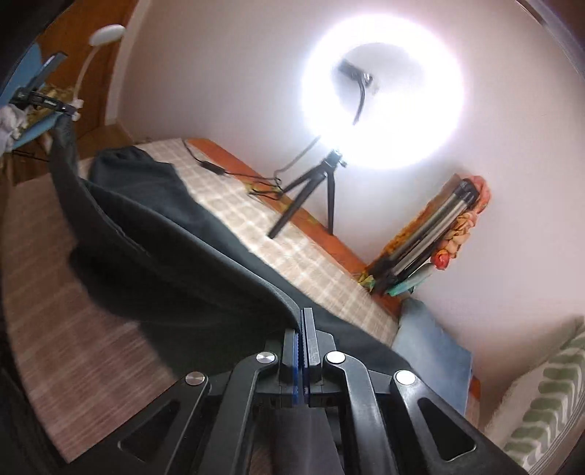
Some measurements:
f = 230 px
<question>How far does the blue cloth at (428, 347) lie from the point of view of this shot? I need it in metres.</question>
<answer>0.350 m</answer>
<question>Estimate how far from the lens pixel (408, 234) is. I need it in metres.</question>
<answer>0.384 m</answer>
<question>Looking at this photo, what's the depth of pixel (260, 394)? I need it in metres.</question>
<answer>0.061 m</answer>
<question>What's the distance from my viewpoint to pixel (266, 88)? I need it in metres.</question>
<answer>0.451 m</answer>
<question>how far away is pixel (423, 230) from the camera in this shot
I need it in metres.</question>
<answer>0.348 m</answer>
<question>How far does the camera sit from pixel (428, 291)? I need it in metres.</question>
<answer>0.430 m</answer>
